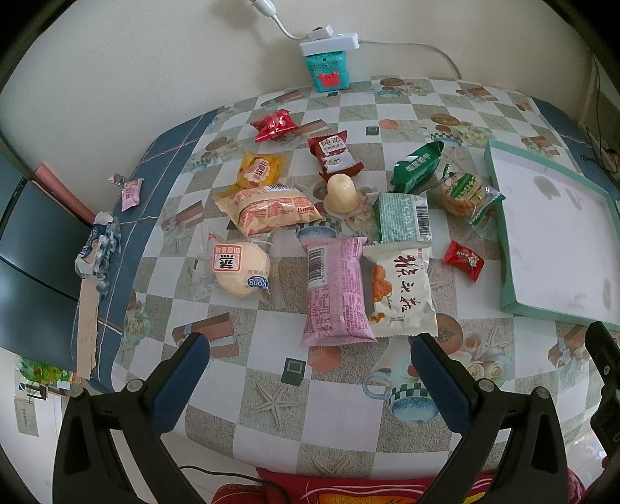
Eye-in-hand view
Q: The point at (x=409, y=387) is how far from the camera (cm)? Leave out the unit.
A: 17.1
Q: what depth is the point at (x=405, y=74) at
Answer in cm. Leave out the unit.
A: 36.9
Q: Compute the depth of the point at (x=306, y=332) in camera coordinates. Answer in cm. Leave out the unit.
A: 19.5
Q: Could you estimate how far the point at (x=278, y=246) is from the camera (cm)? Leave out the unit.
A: 26.5
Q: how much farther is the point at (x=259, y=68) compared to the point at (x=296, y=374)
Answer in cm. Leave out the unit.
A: 20.3
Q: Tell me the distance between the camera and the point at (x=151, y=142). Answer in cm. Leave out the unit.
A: 60.2
